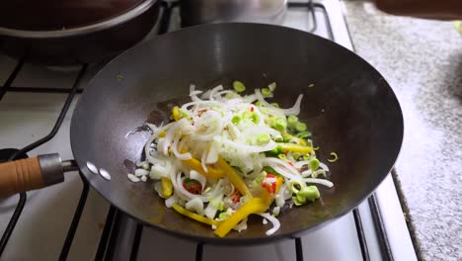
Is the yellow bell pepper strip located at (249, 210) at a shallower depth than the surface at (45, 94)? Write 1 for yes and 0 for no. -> 1
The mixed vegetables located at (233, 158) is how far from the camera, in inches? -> 24.8 in
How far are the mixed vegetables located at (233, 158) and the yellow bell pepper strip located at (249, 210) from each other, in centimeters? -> 6.0 cm
